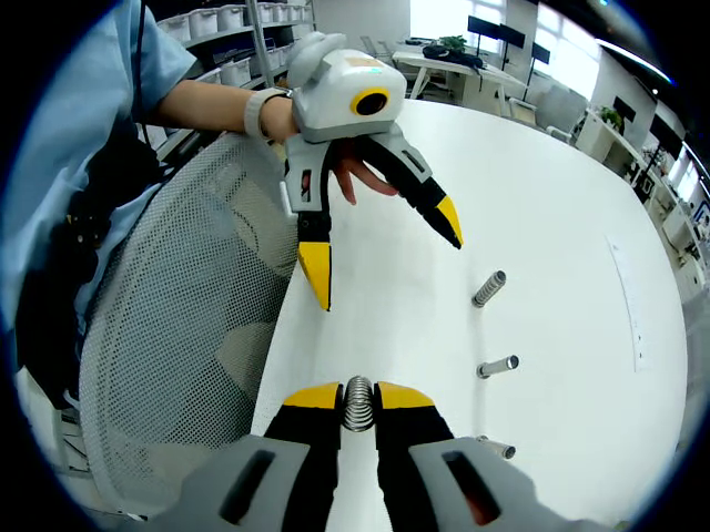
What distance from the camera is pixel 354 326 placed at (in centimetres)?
23.5

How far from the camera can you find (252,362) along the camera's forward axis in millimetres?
258

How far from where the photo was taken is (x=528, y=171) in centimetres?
36.6

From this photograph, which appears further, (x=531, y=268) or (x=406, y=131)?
(x=406, y=131)

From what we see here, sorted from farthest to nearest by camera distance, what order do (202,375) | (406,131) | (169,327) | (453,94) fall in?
1. (453,94)
2. (406,131)
3. (202,375)
4. (169,327)

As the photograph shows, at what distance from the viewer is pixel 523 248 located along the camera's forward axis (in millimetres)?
271

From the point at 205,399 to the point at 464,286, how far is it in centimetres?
31.9

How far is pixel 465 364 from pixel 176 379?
0.295m

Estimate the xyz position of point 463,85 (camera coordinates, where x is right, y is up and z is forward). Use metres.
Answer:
(1.119, 2.031, 1.724)

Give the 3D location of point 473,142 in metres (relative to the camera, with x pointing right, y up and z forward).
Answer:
(0.251, 0.291, 0.413)

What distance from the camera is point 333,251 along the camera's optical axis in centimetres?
28.2

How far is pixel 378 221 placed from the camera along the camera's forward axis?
0.992ft

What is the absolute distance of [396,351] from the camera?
0.721 ft

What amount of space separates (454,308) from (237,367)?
0.260 metres

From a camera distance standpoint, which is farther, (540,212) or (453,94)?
(453,94)

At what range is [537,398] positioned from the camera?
17.5 cm

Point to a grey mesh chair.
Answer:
[179, 334]

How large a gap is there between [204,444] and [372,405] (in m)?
0.228
